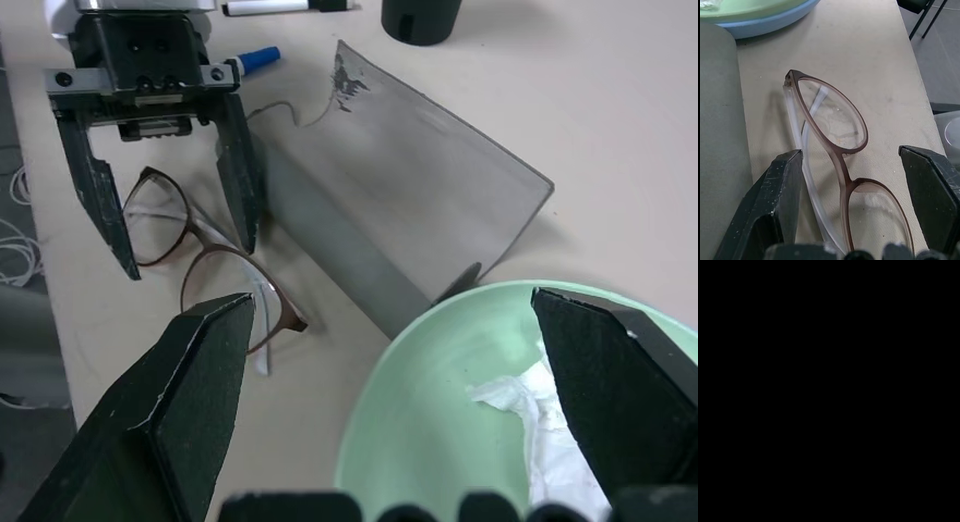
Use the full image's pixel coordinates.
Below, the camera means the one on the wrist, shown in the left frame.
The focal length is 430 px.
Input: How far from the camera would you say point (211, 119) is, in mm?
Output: 176 mm
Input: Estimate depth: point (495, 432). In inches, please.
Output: 6.2 in
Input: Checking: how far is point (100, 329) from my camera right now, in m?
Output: 0.171 m
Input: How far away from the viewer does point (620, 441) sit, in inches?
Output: 2.6 in
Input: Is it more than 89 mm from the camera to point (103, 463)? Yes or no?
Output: no
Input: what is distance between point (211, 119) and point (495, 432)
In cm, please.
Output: 16.6 cm
